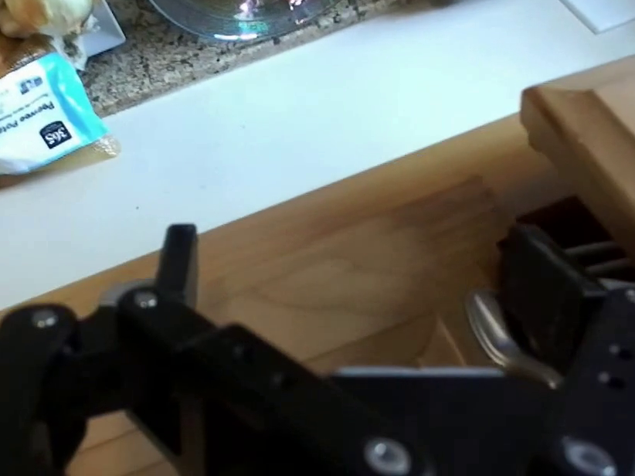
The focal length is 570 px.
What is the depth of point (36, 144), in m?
0.598
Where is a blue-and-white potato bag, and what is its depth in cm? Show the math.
Pixel: (5, 130)
Edges: (0, 79), (31, 170)
Apparent size = sqrt((31 - 0)^2 + (170 - 79)^2) = 96 px
Real size ≈ 9.8 cm
Depth = focal length * real size / apparent size = 570 * 9.8 / 96 = 58.2 cm
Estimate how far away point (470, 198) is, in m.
0.187
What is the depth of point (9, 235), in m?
0.610
